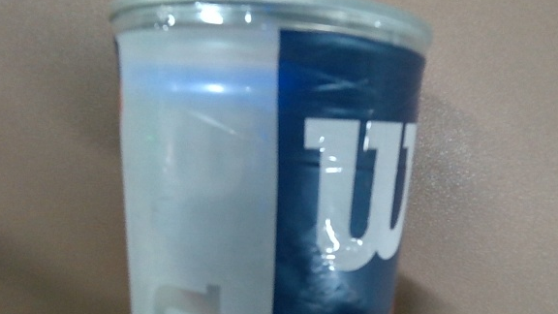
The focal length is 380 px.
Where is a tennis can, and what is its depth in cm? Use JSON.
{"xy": [272, 222], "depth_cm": 8.4}
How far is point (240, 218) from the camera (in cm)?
8.3
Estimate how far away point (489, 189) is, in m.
0.134
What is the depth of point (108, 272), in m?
0.149
